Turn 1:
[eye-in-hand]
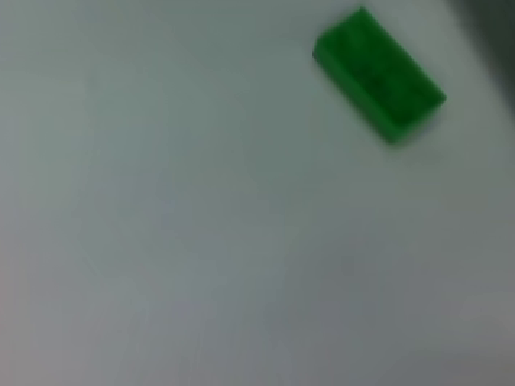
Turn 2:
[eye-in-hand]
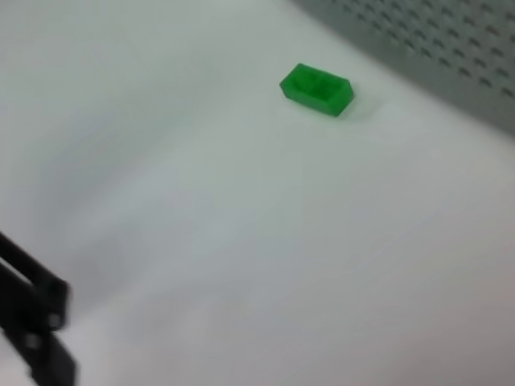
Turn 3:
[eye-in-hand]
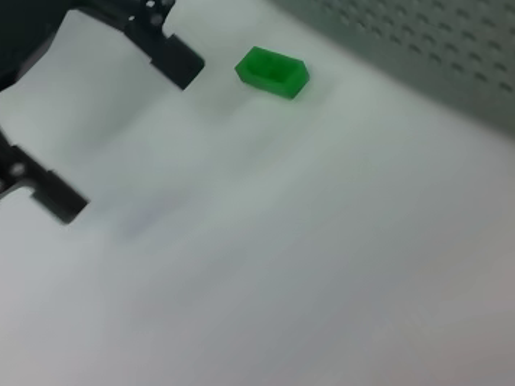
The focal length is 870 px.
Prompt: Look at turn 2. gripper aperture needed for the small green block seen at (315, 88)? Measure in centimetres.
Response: around 1.9 cm

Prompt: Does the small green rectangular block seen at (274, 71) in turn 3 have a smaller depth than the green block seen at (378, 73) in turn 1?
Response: no

